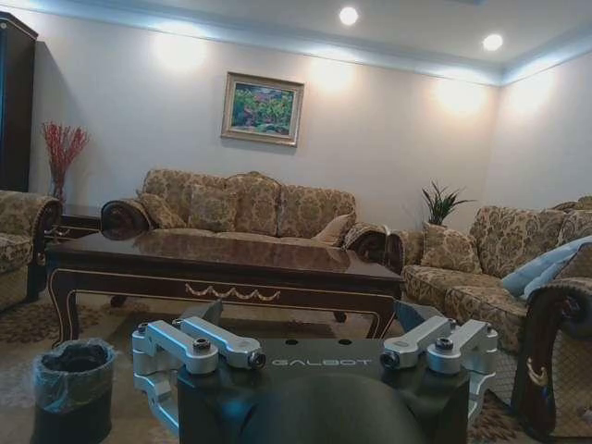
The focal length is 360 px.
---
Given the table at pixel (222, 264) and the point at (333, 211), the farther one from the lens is the point at (333, 211).
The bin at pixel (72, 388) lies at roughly 108 cm from the camera.
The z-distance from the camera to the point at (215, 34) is 359 cm.
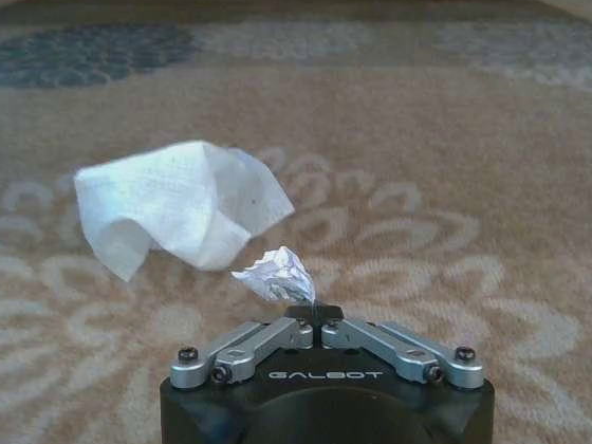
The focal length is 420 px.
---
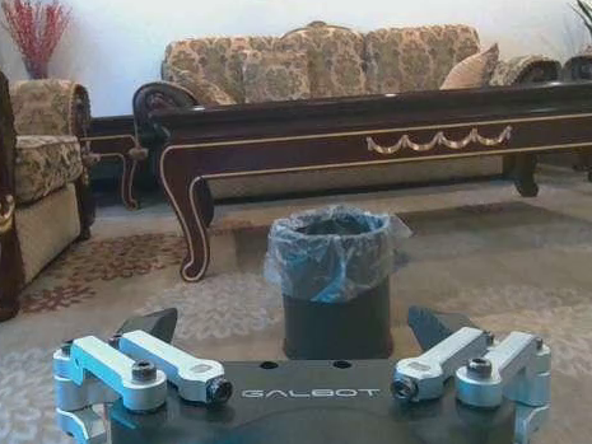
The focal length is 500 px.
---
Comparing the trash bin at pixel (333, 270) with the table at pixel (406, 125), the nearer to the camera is the trash bin.
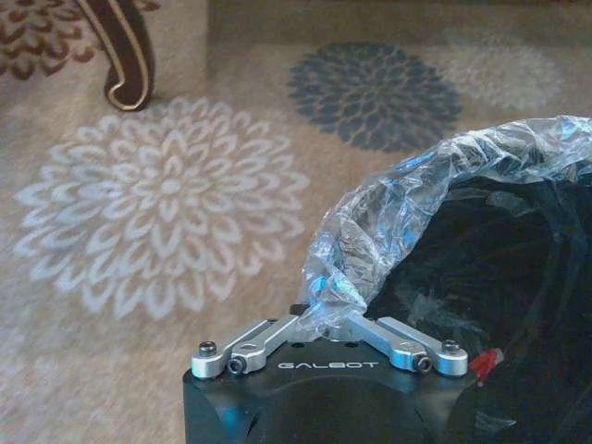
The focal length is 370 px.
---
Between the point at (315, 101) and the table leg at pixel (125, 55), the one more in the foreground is the table leg at pixel (125, 55).
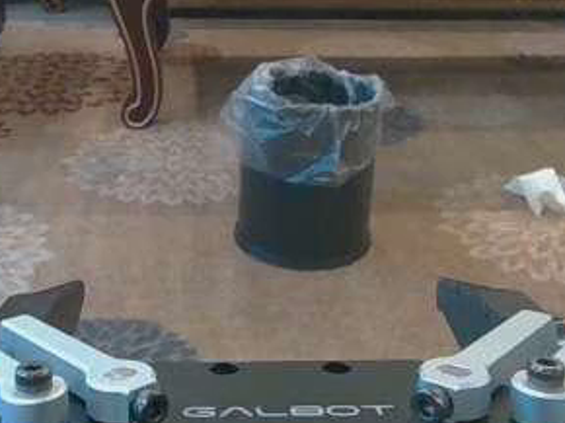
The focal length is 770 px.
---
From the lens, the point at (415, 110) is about 194 cm away.
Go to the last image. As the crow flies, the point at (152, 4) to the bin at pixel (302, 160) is 70 cm.
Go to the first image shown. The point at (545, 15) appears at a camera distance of 291 cm.
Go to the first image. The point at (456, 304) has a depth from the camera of 195 cm.
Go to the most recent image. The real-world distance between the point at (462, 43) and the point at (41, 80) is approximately 139 cm.
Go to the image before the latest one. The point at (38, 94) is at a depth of 69 cm.
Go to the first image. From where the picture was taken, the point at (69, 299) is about 167 cm away.
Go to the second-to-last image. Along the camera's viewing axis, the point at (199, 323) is 48 cm out.
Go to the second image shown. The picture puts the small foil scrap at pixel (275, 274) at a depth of 21 cm.
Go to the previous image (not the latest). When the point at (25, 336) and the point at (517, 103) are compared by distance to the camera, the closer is the point at (25, 336).
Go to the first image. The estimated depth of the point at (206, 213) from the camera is 326 cm.
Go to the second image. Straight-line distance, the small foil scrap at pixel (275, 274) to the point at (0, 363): 15 cm.
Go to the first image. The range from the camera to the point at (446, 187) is 404 cm.
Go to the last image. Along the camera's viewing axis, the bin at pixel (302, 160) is 114 cm out.
